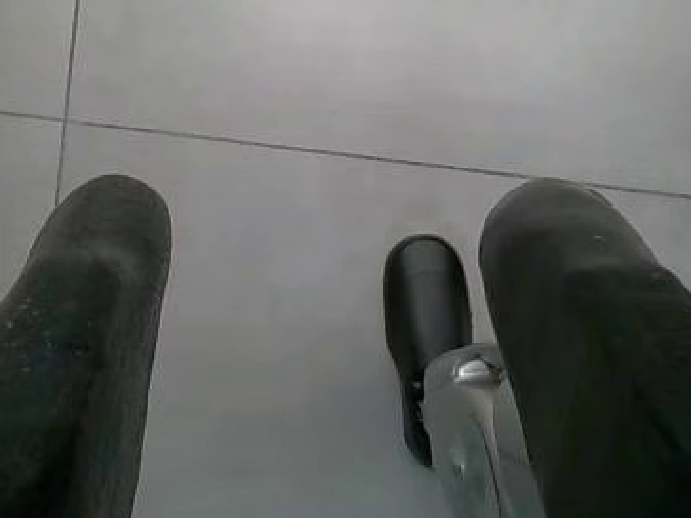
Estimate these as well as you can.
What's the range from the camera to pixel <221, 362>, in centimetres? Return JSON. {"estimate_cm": 67.3}
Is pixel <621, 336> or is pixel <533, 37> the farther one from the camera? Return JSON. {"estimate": "pixel <533, 37>"}
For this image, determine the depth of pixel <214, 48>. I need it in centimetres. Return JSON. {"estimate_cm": 63.4}
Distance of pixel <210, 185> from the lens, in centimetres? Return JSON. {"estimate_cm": 65.2}
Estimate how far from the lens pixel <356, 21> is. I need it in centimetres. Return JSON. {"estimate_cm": 63.2}
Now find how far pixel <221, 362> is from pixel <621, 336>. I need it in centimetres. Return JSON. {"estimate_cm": 62.1}
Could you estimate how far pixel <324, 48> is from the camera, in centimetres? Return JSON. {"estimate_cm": 63.5}
